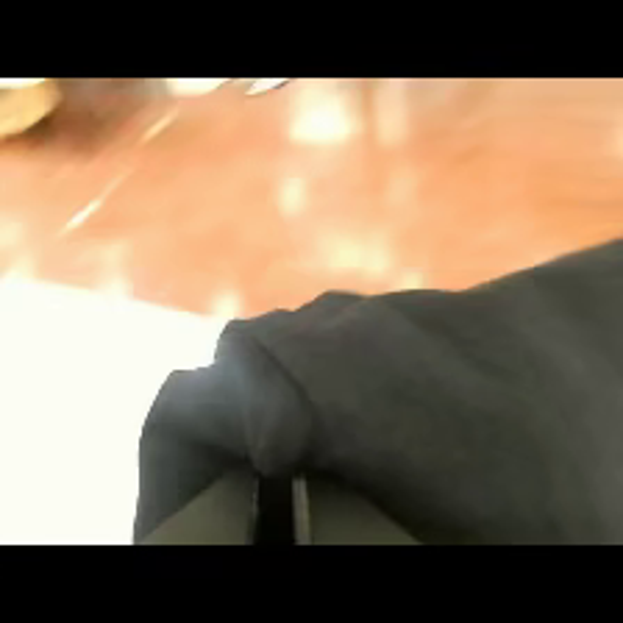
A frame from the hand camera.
Measured from the camera, the point at [70, 426] sits behind the point at [223, 488] by 65.4cm.
The point at [57, 438] is at a depth of 81.1cm.
The point at [223, 488] lies at a distance from the point at [57, 438] of about 70.2cm.
In this image, the depth of the point at [45, 524] is roughly 73.6cm.
